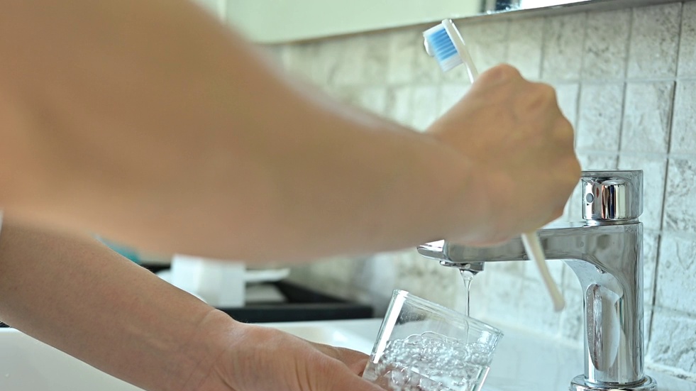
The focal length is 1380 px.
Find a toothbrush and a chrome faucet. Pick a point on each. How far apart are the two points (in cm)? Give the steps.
Toothbrush: pixel (450, 60), depth ≈ 81.0 cm
Chrome faucet: pixel (596, 275), depth ≈ 90.3 cm
Offset in the image plane ≈ 15.9 cm
Depth offset = 90.3 - 81.0 = 9.3 cm
Total distance = √(offset in the image plane² + depth offset²) = √(15.9² + 9.3²) = 18.4 cm
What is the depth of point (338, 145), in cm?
57.4
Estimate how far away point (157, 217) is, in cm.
55.0
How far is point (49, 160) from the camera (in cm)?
52.7
